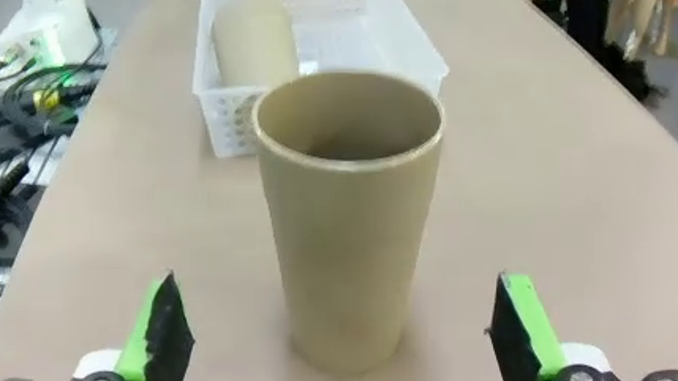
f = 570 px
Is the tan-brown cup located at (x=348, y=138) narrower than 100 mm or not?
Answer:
Yes
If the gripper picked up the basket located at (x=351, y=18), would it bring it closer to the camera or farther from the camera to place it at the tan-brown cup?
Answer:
Closer
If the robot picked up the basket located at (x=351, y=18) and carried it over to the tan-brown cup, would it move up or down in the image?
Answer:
Down
